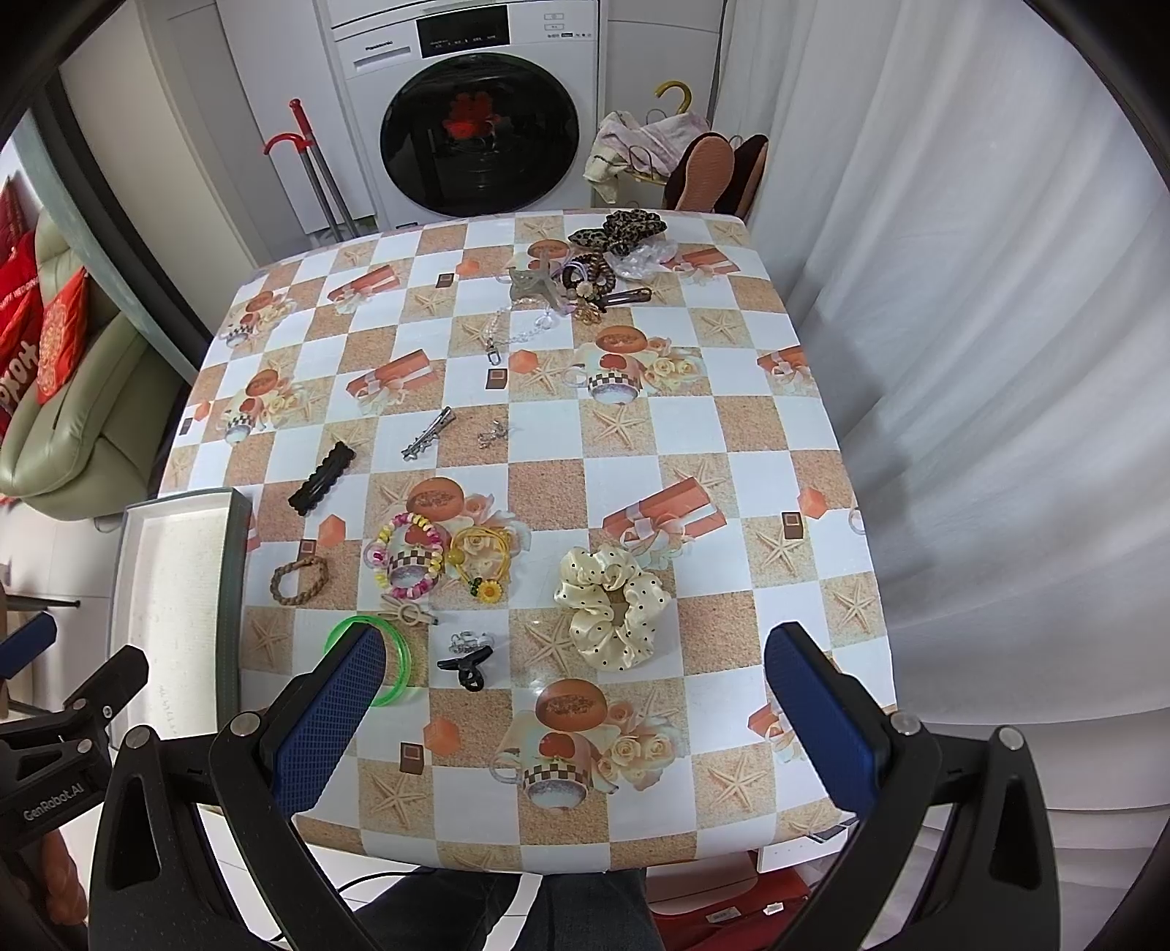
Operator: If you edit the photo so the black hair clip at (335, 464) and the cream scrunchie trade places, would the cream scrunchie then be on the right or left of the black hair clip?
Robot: left
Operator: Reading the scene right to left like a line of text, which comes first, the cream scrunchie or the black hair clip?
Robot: the cream scrunchie
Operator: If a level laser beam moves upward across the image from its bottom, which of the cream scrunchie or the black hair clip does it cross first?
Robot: the cream scrunchie
